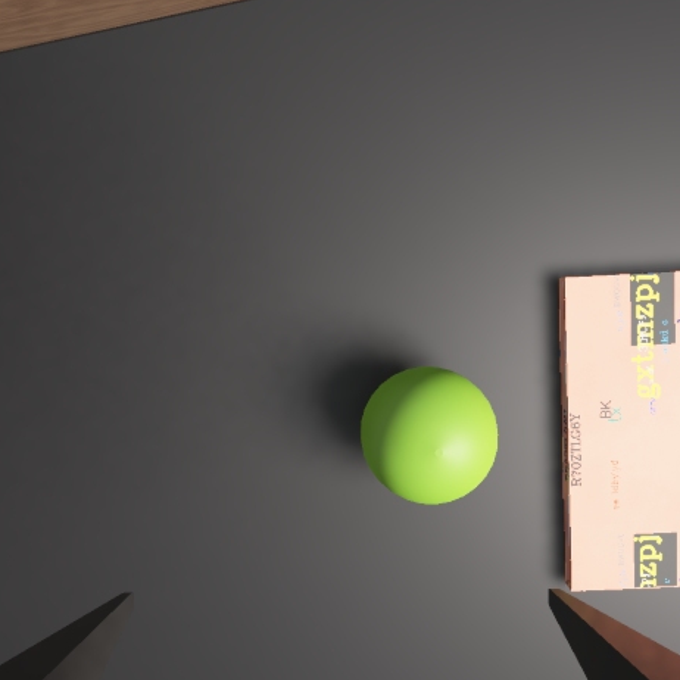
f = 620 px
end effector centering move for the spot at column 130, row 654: left by 106 mm and down by 111 mm
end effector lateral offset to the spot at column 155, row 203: left by 88 mm
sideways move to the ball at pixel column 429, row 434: right by 36 mm
